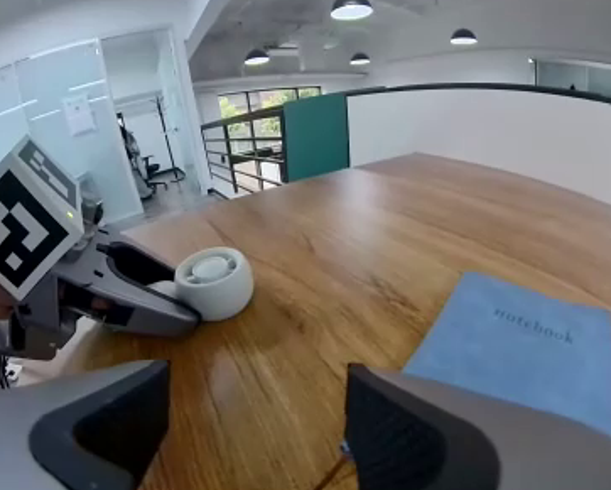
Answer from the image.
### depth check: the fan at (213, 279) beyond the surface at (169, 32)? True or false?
False.

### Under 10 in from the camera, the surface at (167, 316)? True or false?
True.

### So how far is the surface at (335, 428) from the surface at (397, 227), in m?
0.285 m.

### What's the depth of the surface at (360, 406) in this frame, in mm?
82 mm.

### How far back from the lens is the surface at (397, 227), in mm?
363 mm.

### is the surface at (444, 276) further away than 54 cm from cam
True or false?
False.

